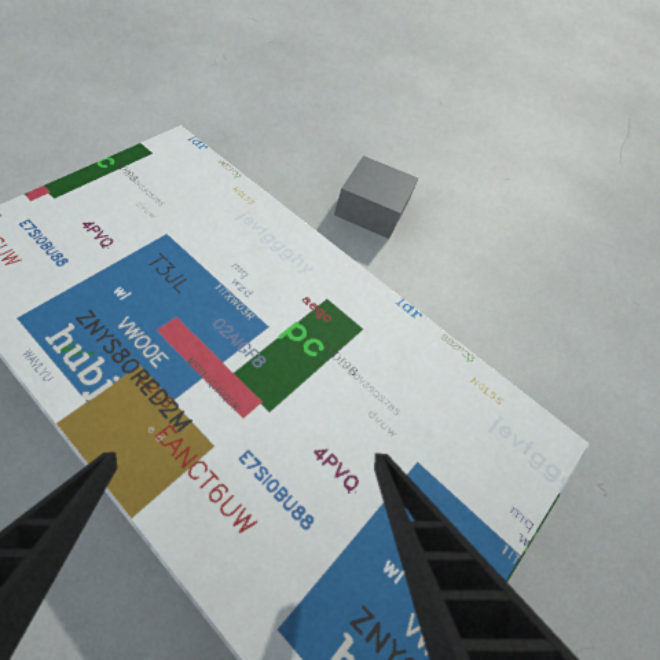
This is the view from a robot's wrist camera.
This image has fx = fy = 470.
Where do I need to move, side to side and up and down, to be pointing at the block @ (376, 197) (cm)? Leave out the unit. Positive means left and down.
(-5.1, -6.3)

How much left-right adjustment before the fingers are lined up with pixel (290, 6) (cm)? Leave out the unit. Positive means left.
-1.3

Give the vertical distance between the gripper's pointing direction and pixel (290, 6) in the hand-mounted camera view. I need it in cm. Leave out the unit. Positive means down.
-19.9

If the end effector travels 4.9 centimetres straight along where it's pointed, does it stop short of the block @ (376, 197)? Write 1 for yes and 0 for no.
1

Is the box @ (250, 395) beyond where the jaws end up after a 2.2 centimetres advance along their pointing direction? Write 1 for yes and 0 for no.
1

